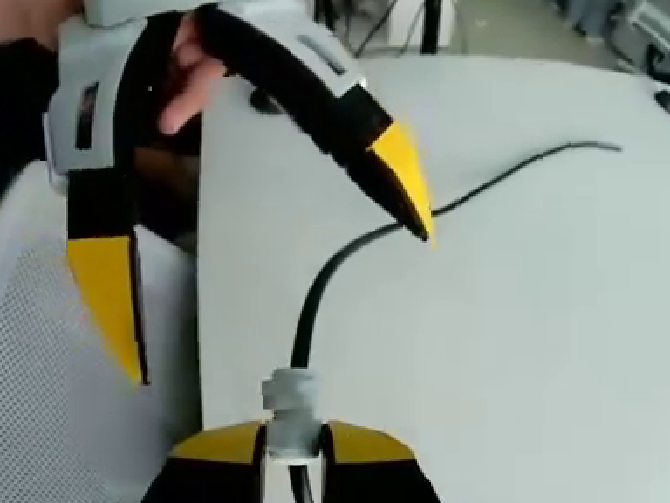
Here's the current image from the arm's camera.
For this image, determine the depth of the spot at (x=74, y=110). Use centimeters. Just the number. 9.5
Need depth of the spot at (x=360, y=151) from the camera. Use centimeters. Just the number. 14.5
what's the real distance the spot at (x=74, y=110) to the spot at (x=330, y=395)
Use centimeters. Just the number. 24.9
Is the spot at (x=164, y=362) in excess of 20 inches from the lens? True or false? False.
